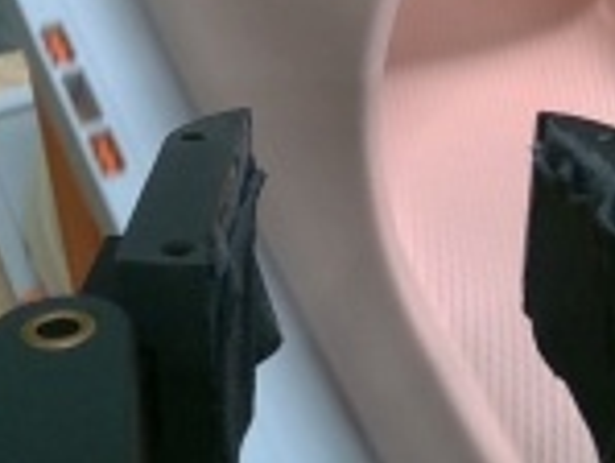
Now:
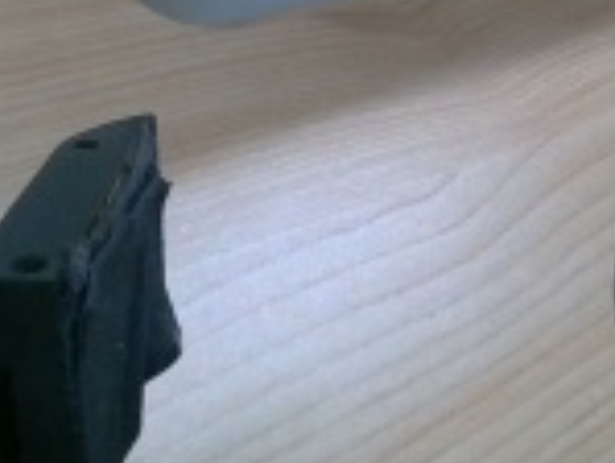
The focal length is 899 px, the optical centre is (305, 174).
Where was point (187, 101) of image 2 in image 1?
out of view
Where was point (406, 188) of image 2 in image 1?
out of view
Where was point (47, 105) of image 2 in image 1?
out of view
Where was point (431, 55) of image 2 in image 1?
out of view
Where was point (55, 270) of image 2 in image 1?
on the gripper
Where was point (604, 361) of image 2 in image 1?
out of view
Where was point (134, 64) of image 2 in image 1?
out of view
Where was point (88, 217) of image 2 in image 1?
on the gripper
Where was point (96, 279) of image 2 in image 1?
on the gripper
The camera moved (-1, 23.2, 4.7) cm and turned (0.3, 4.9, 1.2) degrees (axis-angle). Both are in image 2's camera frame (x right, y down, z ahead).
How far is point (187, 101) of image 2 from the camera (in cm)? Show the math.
Match in image 1: out of view, so can't triangulate
Estimated depth ≈ 21.6 cm
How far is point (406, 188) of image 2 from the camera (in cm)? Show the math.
Match in image 1: out of view, so can't triangulate
Estimated depth ≈ 22.6 cm
